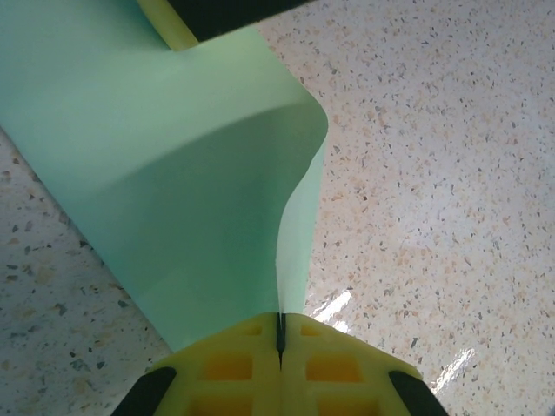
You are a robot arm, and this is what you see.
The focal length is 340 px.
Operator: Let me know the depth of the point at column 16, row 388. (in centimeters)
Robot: roughly 9.6 cm
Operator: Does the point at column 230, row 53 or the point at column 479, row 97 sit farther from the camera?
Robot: the point at column 479, row 97
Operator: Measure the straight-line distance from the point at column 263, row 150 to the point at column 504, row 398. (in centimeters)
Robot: roughly 18.6 cm
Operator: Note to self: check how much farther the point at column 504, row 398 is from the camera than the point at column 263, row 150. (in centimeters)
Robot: roughly 4.5 cm
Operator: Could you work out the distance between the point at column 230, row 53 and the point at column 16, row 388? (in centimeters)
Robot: roughly 13.2 cm
